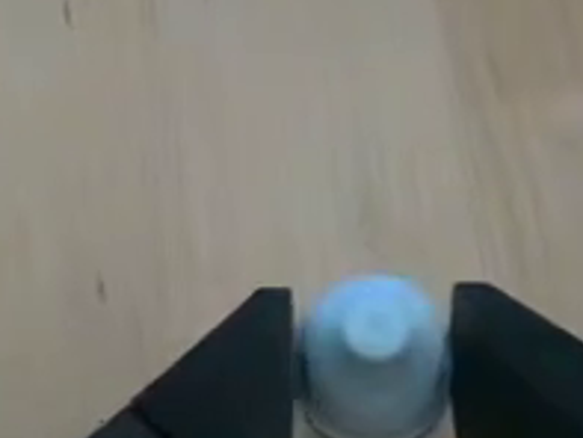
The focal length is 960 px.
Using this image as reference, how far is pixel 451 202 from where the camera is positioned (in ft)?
0.478

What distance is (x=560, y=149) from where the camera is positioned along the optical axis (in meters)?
0.148

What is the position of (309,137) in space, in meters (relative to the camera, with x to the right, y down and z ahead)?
(0.003, -0.013, 0.149)

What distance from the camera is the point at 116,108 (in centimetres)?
15.1

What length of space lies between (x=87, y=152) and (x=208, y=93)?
0.021 metres

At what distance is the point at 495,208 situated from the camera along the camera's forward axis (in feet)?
0.476

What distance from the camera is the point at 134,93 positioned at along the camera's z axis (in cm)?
15.2

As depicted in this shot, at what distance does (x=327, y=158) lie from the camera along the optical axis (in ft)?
0.486

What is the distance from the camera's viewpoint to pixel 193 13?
15.7 cm

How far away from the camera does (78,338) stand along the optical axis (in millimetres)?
140

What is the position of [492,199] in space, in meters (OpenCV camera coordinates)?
(0.030, -0.003, 0.145)

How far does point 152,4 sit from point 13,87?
2.7cm

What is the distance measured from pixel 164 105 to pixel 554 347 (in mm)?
83

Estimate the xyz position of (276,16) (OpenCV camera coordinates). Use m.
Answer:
(-0.003, -0.033, 0.156)

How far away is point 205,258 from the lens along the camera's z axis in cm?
14.4
